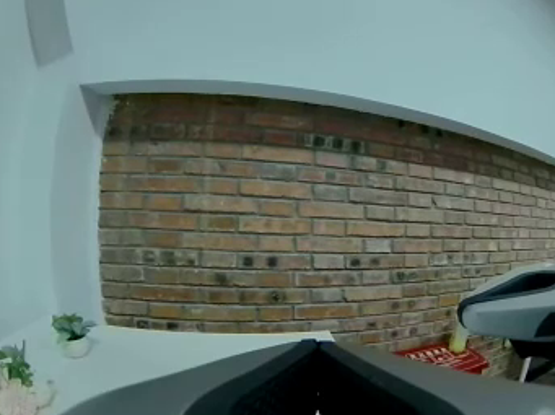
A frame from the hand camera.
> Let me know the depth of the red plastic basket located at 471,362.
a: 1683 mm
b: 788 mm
b: 788 mm
